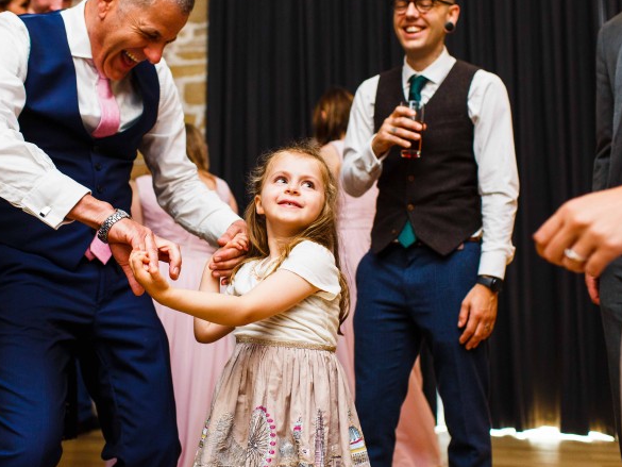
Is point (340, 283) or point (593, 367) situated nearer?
point (340, 283)

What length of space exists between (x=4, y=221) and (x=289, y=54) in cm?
358

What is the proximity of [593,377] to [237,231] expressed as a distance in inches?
128

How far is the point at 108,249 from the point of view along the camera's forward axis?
191 centimetres

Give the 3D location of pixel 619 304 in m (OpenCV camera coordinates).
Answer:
(0.81, 0.19, 2.17)

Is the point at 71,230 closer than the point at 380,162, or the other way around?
the point at 71,230

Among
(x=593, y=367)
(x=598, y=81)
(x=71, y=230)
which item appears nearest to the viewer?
(x=71, y=230)

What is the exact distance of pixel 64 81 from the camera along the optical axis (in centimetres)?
187

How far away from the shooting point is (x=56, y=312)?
1.84 metres

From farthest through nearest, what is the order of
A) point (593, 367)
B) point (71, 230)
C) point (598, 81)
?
point (593, 367)
point (598, 81)
point (71, 230)

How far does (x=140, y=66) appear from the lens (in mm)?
2060

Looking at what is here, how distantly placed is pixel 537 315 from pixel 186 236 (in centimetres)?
231

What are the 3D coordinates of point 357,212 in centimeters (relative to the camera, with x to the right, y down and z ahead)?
(21, -10, 369)

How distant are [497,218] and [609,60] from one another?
0.56 metres

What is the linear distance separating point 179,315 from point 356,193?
87cm

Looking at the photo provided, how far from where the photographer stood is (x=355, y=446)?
192 centimetres

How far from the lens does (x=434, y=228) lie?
2468mm

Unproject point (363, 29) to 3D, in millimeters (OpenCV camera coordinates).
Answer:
(328, -1290, 5121)

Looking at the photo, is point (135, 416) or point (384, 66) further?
point (384, 66)

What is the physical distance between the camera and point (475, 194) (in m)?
2.56

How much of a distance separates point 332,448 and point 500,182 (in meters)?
1.02

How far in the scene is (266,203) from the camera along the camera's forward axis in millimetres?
2104

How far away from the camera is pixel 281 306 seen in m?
1.90
